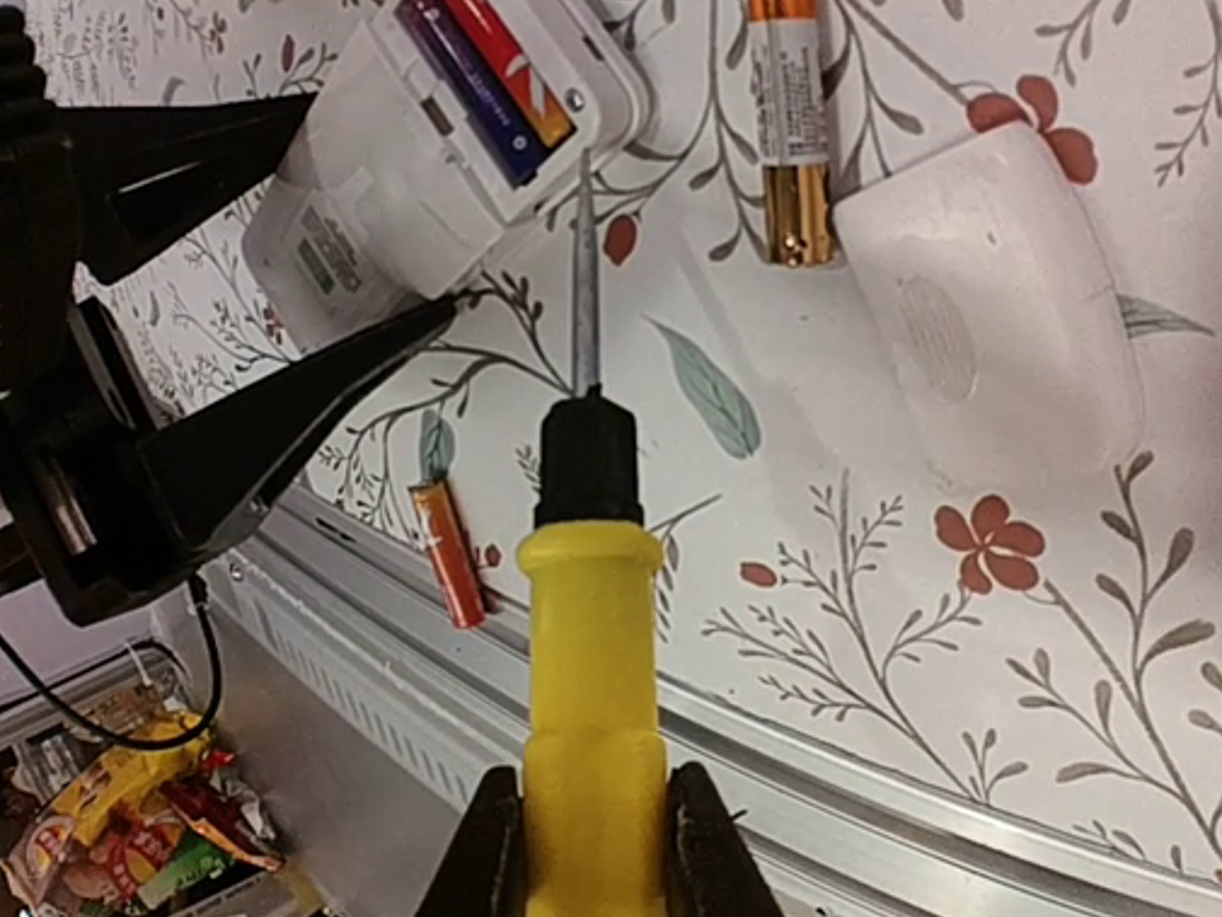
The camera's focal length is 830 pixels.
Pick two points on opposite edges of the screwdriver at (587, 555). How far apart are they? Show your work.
Actual span ≈ 1.7 cm
Edge pixels: (518, 557), (661, 554)
Span in the image = √((661 − 518)² + (557 − 554)²) = 143 px
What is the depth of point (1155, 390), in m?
0.095
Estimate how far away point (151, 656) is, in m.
0.660
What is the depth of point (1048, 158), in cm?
9.6
